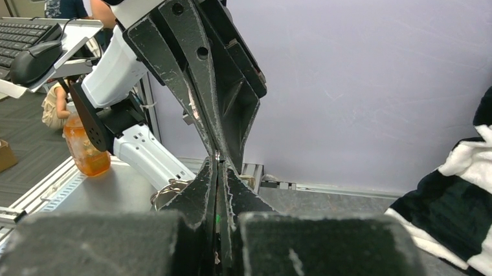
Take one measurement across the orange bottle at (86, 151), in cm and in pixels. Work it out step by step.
Physical size ≈ 16.0 cm
Opposite edges: (65, 125), (102, 172)
Size in the image = √((102 − 65)² + (172 − 125)²) = 60 px
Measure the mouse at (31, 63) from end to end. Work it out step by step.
Physical size ≈ 9.6 cm
Opposite edges: (13, 82), (55, 40)
Size in the image = √((55 − 13)² + (82 − 40)²) = 59 px
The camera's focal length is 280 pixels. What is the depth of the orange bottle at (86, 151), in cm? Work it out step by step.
Distance from the camera = focal length × physical size / size in the image = 280 × 16.0 / 60 = 74.7 cm
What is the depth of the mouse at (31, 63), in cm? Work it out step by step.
Distance from the camera = focal length × physical size / size in the image = 280 × 9.6 / 59 = 45.6 cm
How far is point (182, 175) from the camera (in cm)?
45.2
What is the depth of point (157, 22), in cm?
18.5
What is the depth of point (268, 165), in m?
0.753
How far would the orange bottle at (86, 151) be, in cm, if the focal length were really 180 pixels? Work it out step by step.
Distance from the camera = focal length × physical size / size in the image = 180 × 16.0 / 60 = 48.0 cm
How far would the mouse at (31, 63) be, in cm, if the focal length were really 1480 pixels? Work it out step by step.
Distance from the camera = focal length × physical size / size in the image = 1480 × 9.6 / 59 = 240.8 cm
